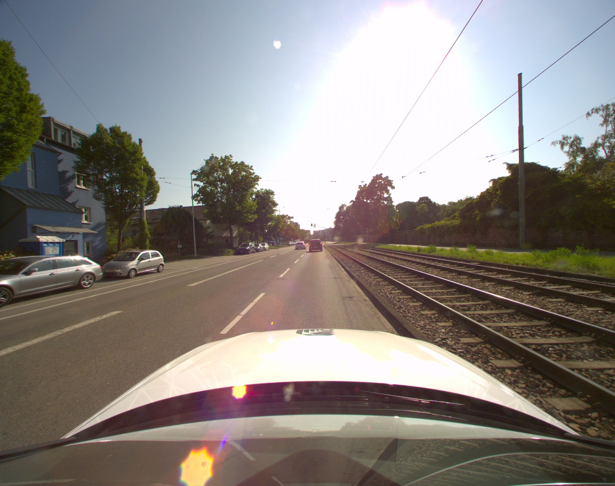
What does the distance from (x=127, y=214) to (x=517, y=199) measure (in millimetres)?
30076

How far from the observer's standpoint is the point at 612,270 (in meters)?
6.46

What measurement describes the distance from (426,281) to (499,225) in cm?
1515

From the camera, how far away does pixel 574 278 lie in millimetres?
6776

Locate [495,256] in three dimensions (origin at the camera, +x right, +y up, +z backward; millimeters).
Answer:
(8658, -710, -10870)

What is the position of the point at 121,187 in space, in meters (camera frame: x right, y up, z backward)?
(-14.94, 4.22, -18.06)

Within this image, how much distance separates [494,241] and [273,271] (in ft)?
60.4

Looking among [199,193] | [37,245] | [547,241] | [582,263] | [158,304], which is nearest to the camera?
[158,304]

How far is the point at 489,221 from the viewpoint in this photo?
18886mm

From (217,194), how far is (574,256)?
38.9 metres

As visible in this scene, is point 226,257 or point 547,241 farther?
point 226,257

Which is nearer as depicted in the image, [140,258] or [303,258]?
[140,258]

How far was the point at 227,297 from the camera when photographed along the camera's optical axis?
6.21 meters

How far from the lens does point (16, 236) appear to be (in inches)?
502

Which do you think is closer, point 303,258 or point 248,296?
point 248,296

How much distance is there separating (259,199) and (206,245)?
53.8ft

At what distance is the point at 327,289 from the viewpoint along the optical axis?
274 inches

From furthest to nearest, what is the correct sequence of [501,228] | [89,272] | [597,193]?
[501,228] → [597,193] → [89,272]

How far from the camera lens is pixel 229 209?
1354 inches

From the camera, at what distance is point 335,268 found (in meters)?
11.8

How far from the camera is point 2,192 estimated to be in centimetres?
1274

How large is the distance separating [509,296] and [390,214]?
172 ft

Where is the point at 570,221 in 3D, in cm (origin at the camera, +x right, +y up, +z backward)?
(1473, 111, -1309)
